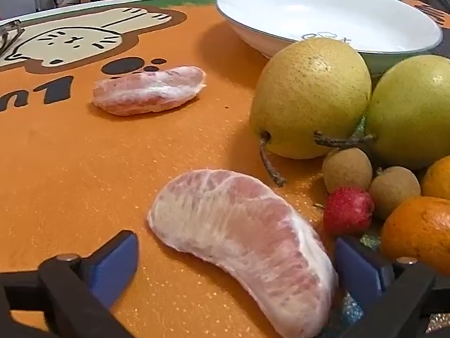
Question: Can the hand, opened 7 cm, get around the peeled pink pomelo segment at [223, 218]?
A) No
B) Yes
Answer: B

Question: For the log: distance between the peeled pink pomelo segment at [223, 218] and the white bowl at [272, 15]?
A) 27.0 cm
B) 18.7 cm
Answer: A

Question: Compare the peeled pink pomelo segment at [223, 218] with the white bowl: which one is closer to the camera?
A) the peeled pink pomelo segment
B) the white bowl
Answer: A

